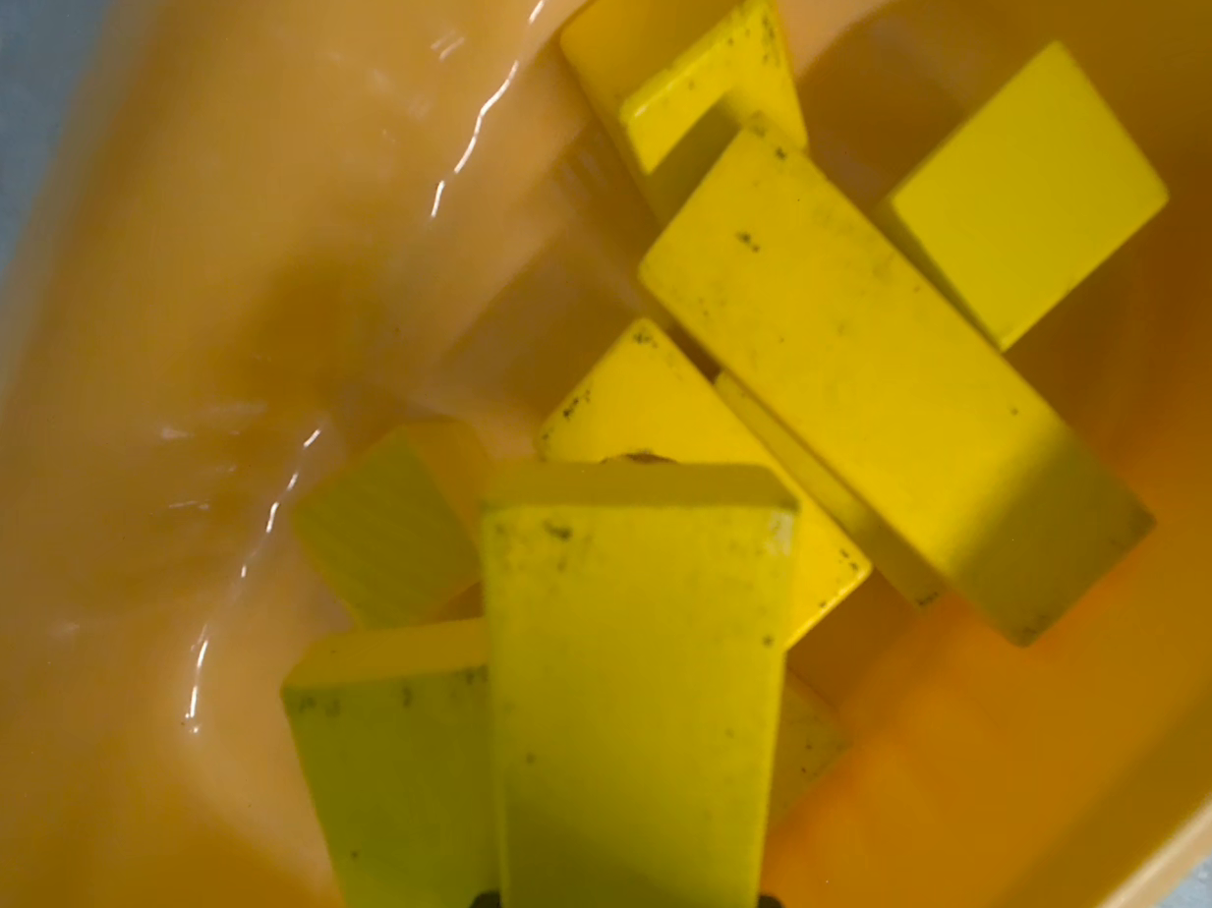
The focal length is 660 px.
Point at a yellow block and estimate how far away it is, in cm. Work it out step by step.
Pixel: (770, 264)
Edges: (696, 191), (1086, 589)
Size in pixels = sqrt((1086 - 696)^2 + (589 - 191)^2) = 557 px
Real size: about 9.1 cm
Distance = focal length * real size / size in pixels = 660 * 9.1 / 557 = 10.8 cm
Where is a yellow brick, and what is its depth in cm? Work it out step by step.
Pixel: (677, 43)
Edges: (598, 113), (779, 18)
Size in pixels = sqrt((779 - 598)^2 + (113 - 18)^2) = 204 px
Real size: about 3.2 cm
Distance = focal length * real size / size in pixels = 660 * 3.2 / 204 = 10.4 cm
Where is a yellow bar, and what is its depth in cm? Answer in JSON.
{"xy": [383, 694], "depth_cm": 9.1}
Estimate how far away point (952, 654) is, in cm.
13.3
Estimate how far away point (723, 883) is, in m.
0.067
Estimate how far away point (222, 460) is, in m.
0.134
